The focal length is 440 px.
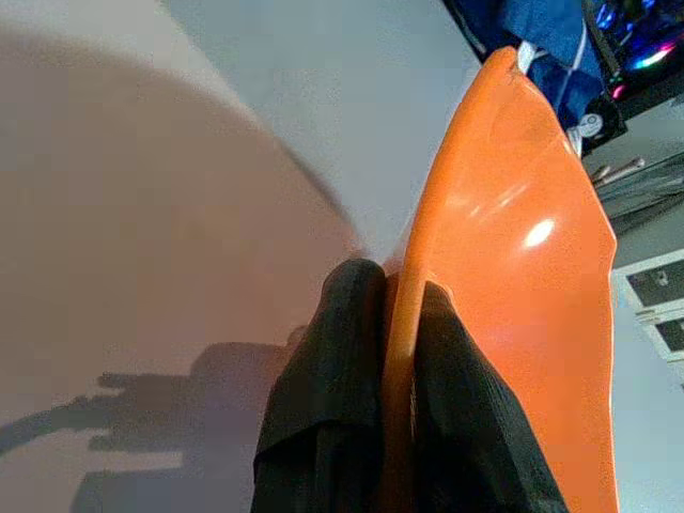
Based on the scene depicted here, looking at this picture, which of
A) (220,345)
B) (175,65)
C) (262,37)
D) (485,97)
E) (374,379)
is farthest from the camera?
(262,37)

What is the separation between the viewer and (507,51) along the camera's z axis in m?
0.102

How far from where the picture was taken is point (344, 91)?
257mm

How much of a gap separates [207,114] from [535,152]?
0.415 feet

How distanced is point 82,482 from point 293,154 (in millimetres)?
148

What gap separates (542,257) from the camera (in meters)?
0.186

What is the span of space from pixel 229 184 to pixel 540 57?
0.606 metres

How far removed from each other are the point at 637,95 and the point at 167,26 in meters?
1.049

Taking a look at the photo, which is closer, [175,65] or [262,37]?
[175,65]

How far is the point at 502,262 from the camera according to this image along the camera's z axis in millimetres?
175

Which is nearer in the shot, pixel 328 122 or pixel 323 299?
pixel 323 299

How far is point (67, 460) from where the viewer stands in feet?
0.336

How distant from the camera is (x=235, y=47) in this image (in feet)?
0.665

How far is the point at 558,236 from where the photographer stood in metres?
0.184

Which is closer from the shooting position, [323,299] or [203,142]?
[323,299]

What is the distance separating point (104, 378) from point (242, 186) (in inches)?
3.46

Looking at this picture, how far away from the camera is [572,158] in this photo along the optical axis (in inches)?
6.16

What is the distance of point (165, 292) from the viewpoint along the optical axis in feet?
0.435

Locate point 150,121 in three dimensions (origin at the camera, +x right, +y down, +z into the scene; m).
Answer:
(-0.070, -0.048, 0.154)

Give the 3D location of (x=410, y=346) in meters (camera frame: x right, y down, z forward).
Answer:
(0.011, 0.015, 0.069)

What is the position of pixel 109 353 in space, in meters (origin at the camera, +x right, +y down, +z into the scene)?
(-0.064, 0.026, 0.116)

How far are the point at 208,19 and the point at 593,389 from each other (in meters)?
0.244

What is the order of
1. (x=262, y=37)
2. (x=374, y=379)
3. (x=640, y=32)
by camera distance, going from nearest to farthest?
(x=374, y=379)
(x=262, y=37)
(x=640, y=32)
